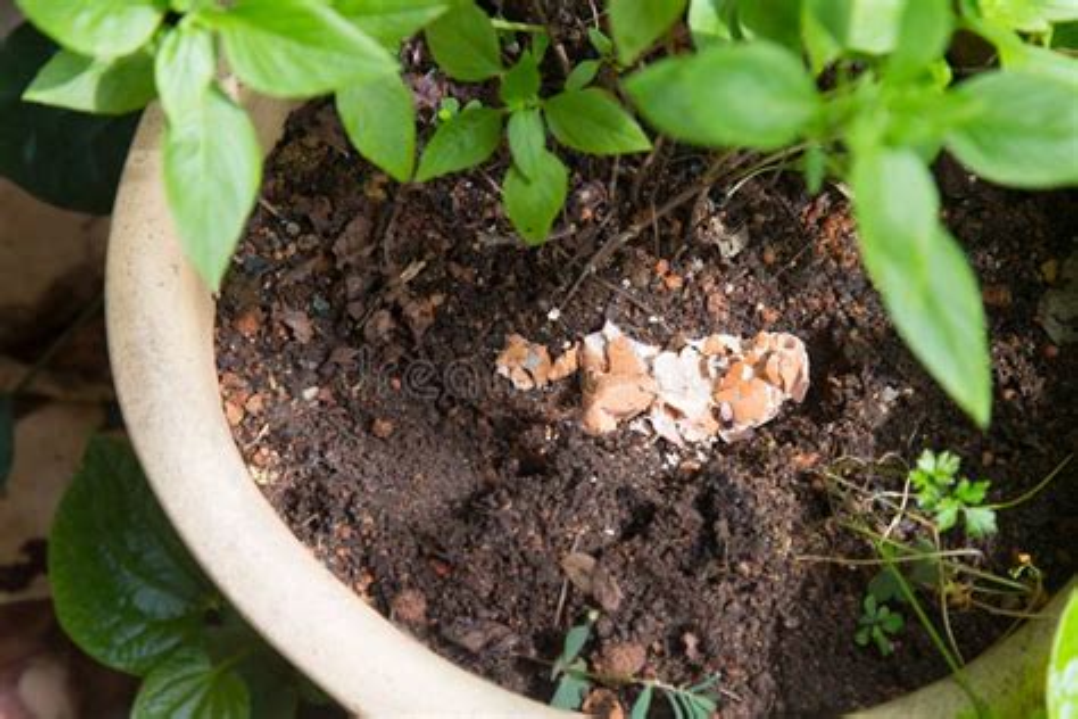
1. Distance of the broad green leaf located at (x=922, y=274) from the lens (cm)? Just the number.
46.7
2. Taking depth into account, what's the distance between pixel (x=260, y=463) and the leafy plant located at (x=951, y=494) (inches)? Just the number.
8.7
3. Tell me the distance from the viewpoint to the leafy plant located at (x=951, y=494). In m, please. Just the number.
0.651
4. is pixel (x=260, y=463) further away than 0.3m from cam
Yes.
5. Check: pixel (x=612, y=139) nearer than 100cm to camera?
Yes.
